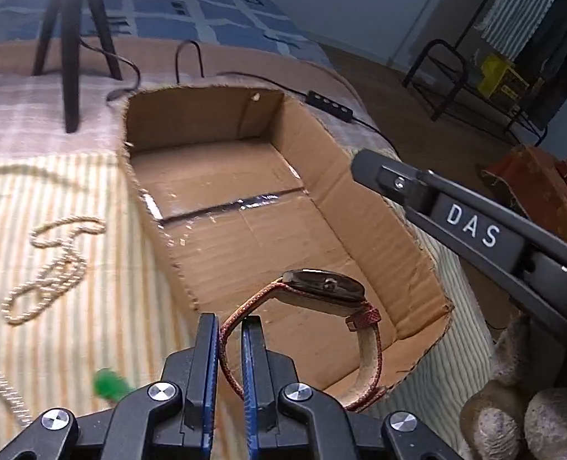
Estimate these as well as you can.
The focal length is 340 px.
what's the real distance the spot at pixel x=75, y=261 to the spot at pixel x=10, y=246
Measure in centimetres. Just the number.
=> 5.4
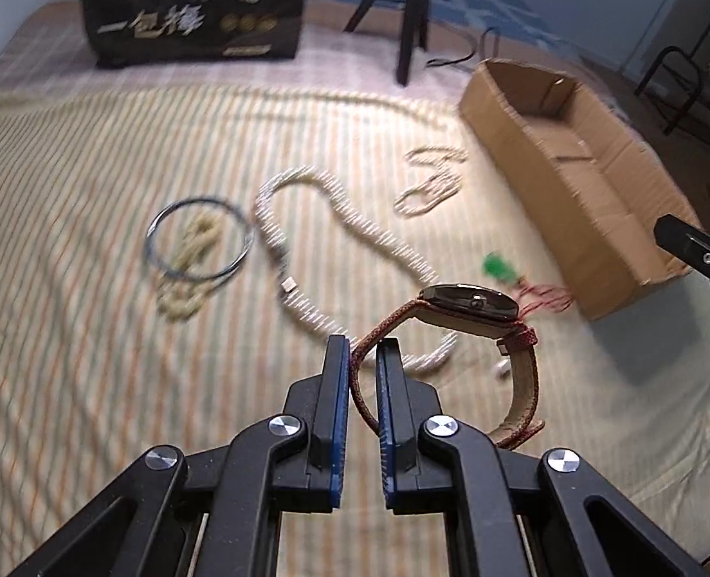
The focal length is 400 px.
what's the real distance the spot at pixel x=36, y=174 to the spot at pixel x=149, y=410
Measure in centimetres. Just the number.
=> 21.4
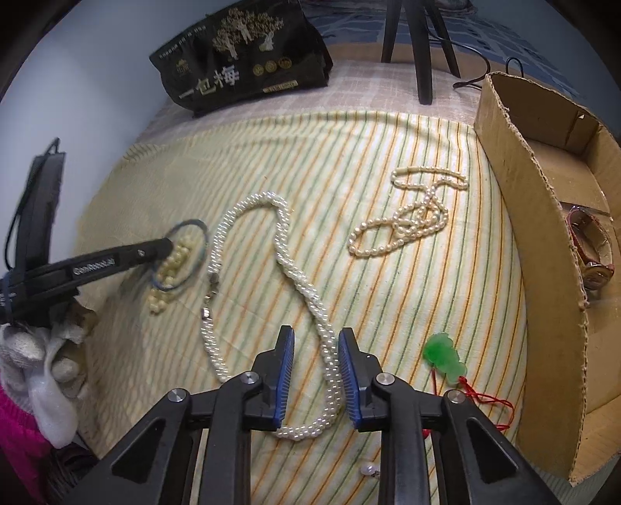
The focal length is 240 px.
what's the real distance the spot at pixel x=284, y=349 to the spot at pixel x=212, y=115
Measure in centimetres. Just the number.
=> 34.6
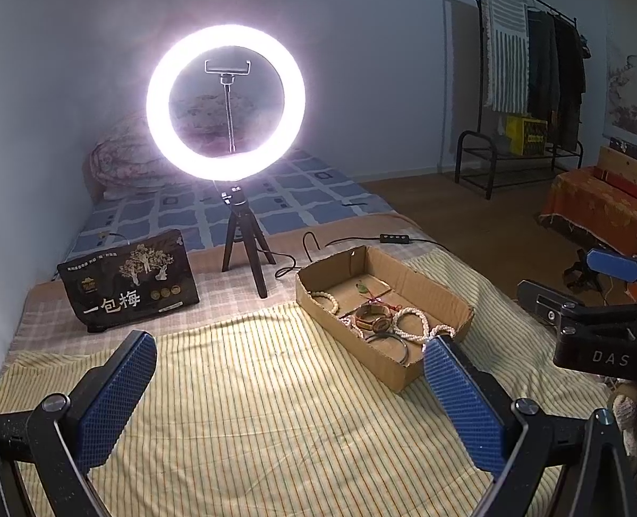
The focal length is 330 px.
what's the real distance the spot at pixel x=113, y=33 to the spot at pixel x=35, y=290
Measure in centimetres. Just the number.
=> 136.1
